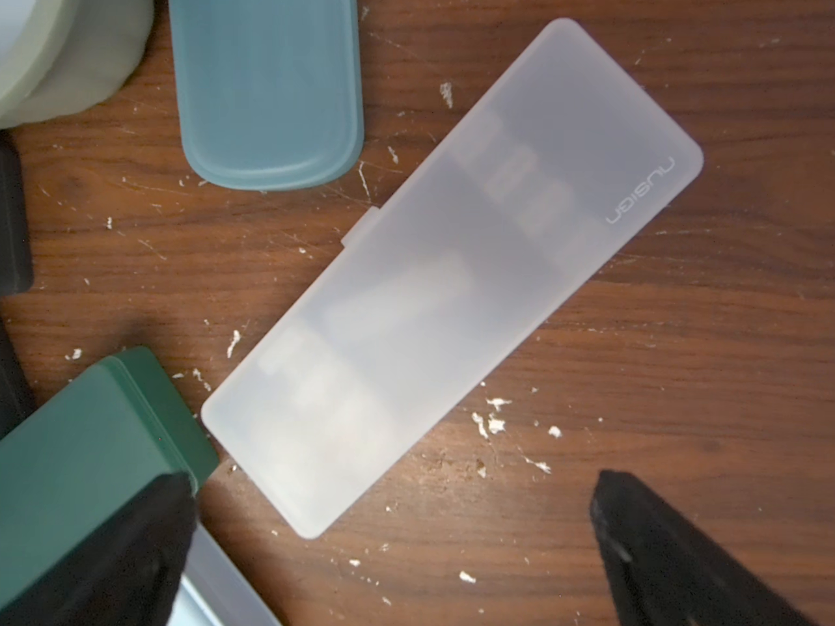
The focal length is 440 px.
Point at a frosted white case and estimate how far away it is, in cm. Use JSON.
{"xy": [453, 271], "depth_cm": 16.4}
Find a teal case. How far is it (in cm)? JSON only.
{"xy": [265, 28], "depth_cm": 17.3}
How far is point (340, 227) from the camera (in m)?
0.194
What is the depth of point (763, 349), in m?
0.169
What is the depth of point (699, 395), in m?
0.173
